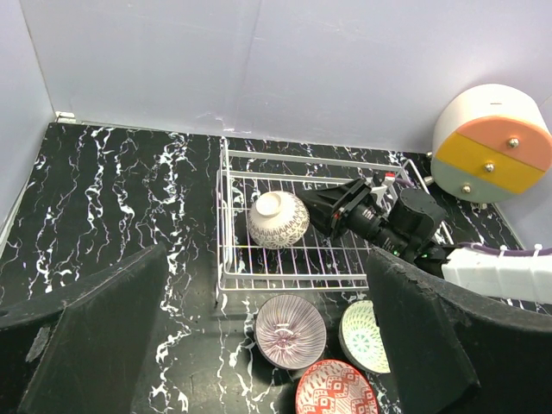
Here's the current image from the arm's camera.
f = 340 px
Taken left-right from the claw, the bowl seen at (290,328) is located 3 centimetres right.
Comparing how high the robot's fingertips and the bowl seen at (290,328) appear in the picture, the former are higher.
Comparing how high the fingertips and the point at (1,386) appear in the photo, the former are higher.
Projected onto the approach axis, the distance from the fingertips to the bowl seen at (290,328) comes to 12 centimetres.
